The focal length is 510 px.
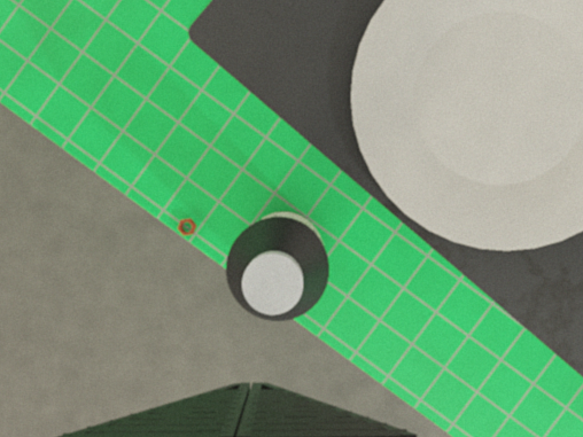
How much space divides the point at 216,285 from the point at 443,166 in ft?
2.71

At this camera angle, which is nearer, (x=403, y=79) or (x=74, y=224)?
(x=403, y=79)

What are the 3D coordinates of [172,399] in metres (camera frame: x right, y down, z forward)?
(-0.269, 0.409, 1.171)

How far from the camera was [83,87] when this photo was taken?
0.42 meters

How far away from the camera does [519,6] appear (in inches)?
15.68

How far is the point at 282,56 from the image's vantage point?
1.344 ft

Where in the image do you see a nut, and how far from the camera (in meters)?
(181,229), 0.414 meters

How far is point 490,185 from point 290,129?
16.6 cm

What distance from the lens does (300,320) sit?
421 mm

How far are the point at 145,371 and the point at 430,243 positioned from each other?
93.4 cm

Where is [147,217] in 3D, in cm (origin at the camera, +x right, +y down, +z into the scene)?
(-32.5, -0.3, 115.3)

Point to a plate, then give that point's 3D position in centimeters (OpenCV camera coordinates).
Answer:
(506,95), at (17.2, -9.8, 40.3)

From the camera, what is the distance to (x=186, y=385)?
116.9 cm

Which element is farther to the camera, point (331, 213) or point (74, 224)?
point (74, 224)

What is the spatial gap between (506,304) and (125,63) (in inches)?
14.45

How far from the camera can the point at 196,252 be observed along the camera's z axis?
1.15 metres

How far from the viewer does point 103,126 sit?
1.368 ft

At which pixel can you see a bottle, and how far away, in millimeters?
[277,270], 252 millimeters

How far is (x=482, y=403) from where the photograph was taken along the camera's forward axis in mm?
421

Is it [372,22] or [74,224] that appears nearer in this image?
[372,22]
